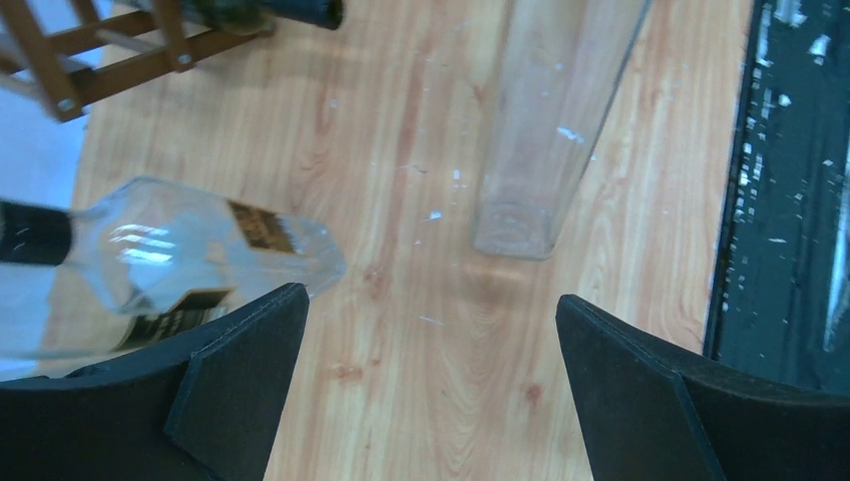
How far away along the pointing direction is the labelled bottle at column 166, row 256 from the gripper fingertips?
~2.5 inches
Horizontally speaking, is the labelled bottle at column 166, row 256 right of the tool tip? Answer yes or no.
no
